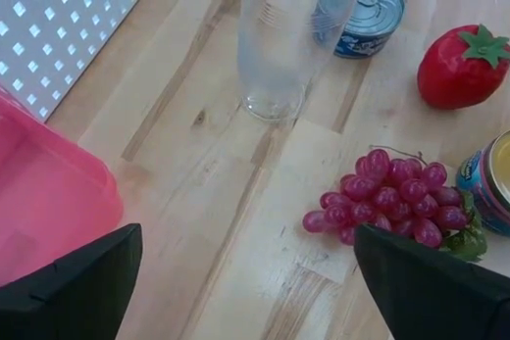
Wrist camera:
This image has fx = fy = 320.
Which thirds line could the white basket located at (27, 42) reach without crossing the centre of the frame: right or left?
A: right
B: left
B
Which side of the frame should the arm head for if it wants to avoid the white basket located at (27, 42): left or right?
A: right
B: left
A
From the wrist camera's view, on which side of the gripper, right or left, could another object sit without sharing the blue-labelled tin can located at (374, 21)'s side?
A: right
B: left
B
